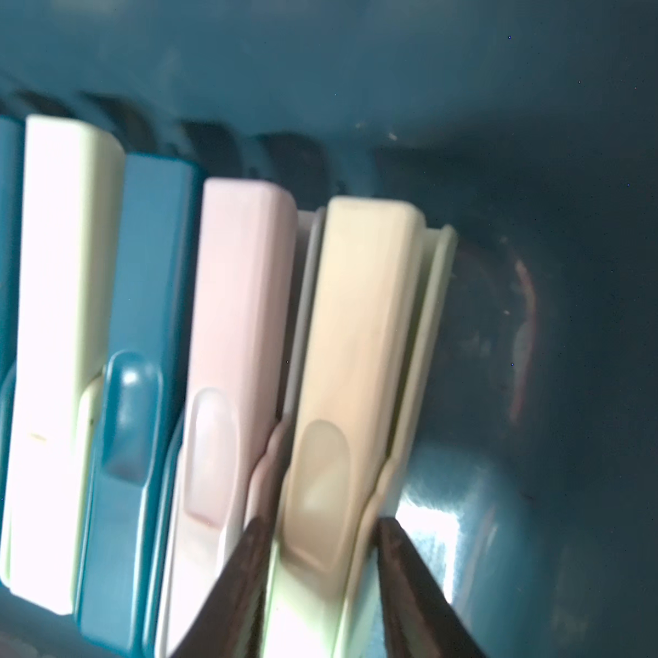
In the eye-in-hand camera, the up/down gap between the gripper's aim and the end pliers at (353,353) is 1.7in up.
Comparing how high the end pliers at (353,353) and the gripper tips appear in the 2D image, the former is higher.
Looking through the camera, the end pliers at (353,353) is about 3.4in away.
